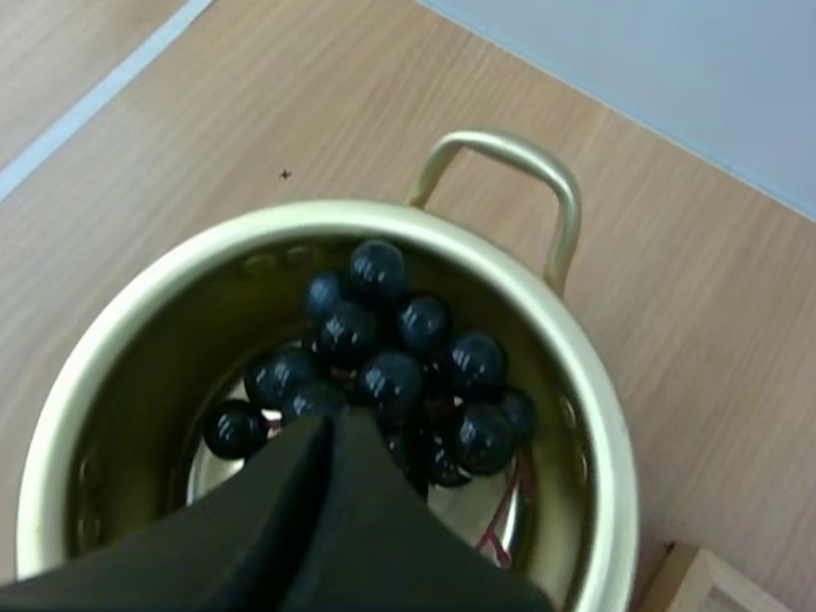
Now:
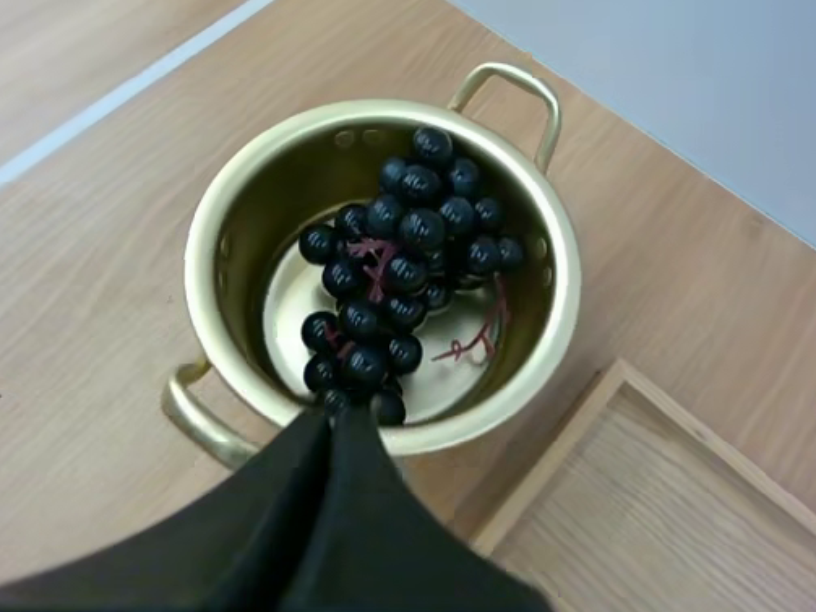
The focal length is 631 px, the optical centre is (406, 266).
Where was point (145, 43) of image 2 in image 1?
[19, 117]
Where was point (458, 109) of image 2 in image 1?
[419, 203]
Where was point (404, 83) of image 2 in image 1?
[361, 128]
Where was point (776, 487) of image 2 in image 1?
out of view
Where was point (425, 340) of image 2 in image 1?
hidden
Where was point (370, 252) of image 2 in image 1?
hidden
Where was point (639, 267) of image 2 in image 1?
[714, 367]
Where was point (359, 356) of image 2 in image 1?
hidden
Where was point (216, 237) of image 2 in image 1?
[61, 475]
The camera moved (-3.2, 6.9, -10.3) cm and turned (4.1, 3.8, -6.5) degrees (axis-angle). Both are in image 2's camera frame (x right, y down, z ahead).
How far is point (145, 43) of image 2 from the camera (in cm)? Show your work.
Same point in image 1: (19, 117)
Lens distortion: small
Corrected for the turn = (19, 117) rotated by (-4.1, -3.8, 6.5) degrees = (-16, 112)
Shift in x = -16 - 145 = -161 px
Pixels from centre = -16 - 406 = -422 px
Depth = (focal length * move right - pixels from centre * move ahead) / shift = (631 * (-3.2) - (-422) * (-10.3)) / (-161) = (-2019.2 - 4346.6) / (-161) = -6365.8 / (-161) = 39.5 cm
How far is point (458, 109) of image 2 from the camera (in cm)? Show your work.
Same point in image 1: (419, 203)
Lens distortion: small
Corrected for the turn = (419, 203) rotated by (-4.1, -3.8, 6.5) degrees = (382, 248)
Shift in y = 248 - 109 = 139 px
Pixels from centre = 248 - 266 = -18 px
Depth = (focal length * move down - pixels from centre * move ahead) / shift = (631 * 6.9 - (-18) * (-10.3)) / 139 = (4353.9 - 185.4) / 139 = 4168.5 / 139 = 30.0 cm
